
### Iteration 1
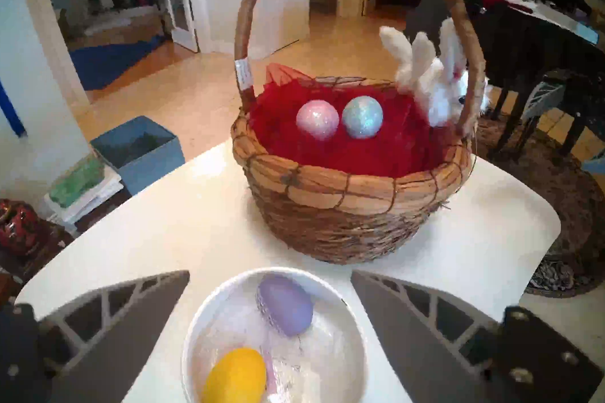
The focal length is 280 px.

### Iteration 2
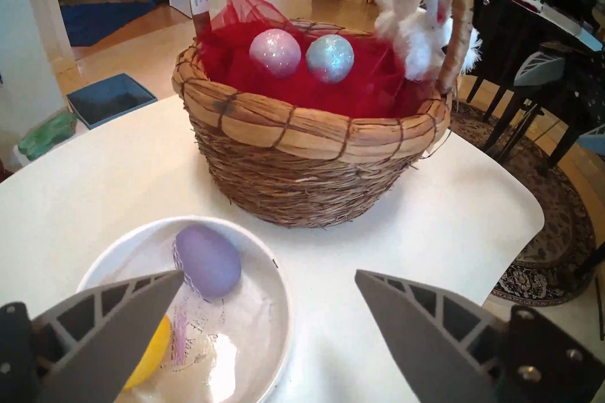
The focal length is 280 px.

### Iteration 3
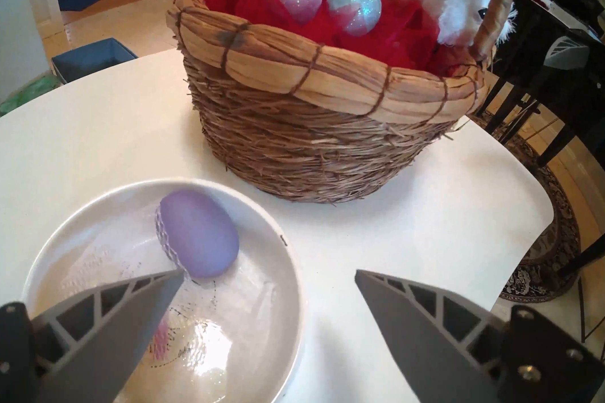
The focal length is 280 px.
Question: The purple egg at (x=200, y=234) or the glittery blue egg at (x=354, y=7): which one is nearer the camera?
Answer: The purple egg

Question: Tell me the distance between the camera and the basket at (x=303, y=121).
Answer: 153 millimeters

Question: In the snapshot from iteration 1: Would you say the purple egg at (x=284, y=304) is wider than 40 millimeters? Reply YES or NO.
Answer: YES

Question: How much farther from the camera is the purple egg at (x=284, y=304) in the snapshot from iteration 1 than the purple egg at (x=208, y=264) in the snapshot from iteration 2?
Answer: 37 millimeters

